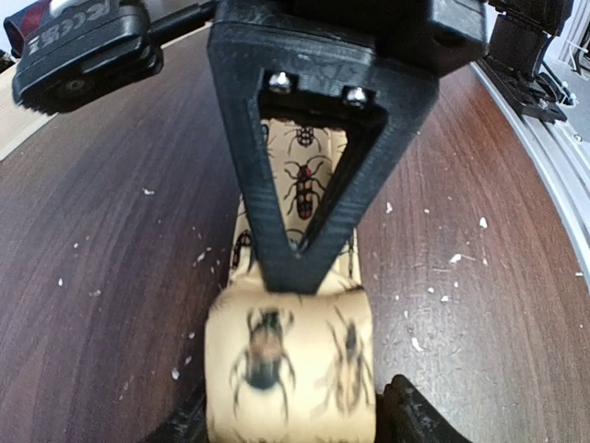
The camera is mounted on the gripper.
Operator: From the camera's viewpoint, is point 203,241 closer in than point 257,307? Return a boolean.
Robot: False
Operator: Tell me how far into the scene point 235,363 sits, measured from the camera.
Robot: 7.4 centimeters
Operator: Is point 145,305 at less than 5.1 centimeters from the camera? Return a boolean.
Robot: False
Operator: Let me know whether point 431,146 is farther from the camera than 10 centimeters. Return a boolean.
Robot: True
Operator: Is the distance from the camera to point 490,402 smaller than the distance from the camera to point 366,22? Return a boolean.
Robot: False
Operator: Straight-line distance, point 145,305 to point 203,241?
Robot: 3.9 centimeters
